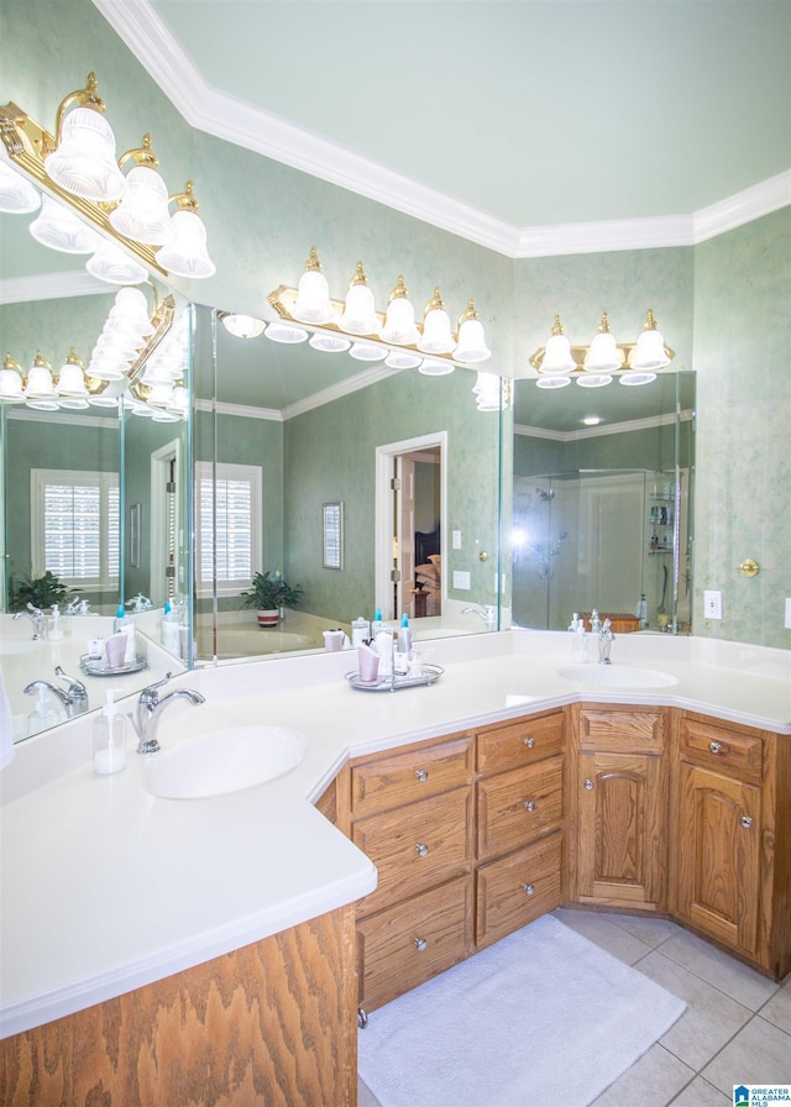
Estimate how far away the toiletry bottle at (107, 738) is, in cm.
122.4
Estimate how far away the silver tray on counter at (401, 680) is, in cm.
189.8
